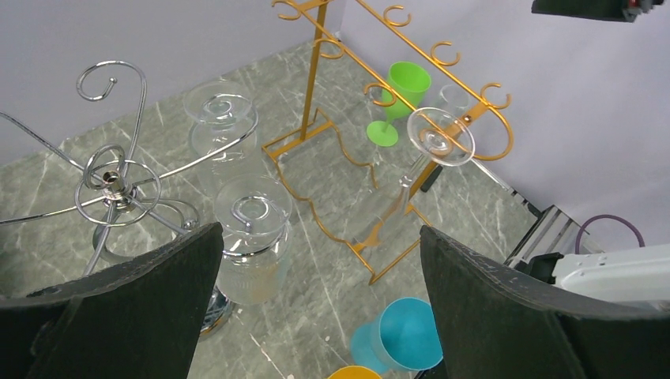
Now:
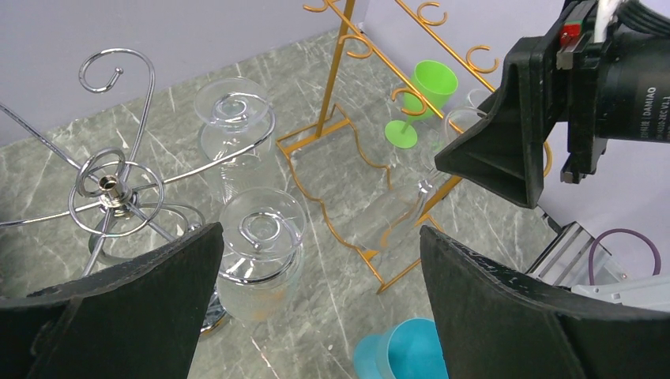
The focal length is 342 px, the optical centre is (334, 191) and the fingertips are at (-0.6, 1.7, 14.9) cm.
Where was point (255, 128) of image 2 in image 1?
[241, 125]
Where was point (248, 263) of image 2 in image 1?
[243, 243]
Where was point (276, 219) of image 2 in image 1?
[265, 202]
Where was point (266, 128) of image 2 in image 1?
[251, 125]
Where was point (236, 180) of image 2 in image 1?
[226, 174]
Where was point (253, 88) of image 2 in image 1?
[237, 89]
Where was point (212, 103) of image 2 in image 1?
[200, 103]
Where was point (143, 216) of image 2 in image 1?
[143, 208]
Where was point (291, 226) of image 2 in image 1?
[278, 207]
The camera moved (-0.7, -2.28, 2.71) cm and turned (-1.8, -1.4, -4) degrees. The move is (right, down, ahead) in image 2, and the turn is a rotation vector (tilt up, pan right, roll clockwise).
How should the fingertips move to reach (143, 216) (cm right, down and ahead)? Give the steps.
In image 1: (143, 208)
Lens distortion: small
Corrected for the turn = (143, 208) rotated by (1.8, 1.4, 4) degrees = (154, 184)
Disparity in y = 184 − 216 = -32 px
Pixels from centre = 184 − 191 = -7 px
Depth = (focal length × move down − pixels from centre × move ahead) / disparity = (342 × (-2.28) − (-7) × 2.71) / (-32) = (-779.76 − (-18.97)) / (-32) = -760.79 / (-32) = 23.8 cm
Right of the camera = (x − centre x) × depth / focal length = (143 − 334) × 23.8 / 342 = -13.3 cm
Down from the camera = (y − centre y) × depth / focal length = (216 − 191) × 23.8 / 342 = 1.7 cm
From the fingertips = (right, down, depth) − fingertips = (-13.3, 1.7, 23.8) − (-0.6, 1.7, 14.9) = (-12.7, 0.0, 8.9) cm
Between the fingers? no
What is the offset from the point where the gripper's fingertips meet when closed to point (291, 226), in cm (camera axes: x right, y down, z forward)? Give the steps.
In image 1: (278, 207)
Lens distortion: small
Corrected for the turn = (278, 207) rotated by (1.8, 1.4, 4) degrees = (286, 193)
Disparity in y = 193 − 226 = -33 px
Pixels from centre = 193 − 191 = 2 px
Depth = (focal length × move down − pixels from centre × move ahead) / disparity = (342 × (-2.28) − 2 × 2.71) / (-33) = (-779.76 − 5.42) / (-33) = -785.18 / (-33) = 23.8 cm
Right of the camera = (x − centre x) × depth / focal length = (291 − 334) × 23.8 / 342 = -3.0 cm
Down from the camera = (y − centre y) × depth / focal length = (226 − 191) × 23.8 / 342 = 2.4 cm
From the fingertips = (right, down, depth) − fingertips = (-3.0, 2.4, 23.8) − (-0.6, 1.7, 14.9) = (-2.4, 0.7, 8.9) cm
Between the fingers? no
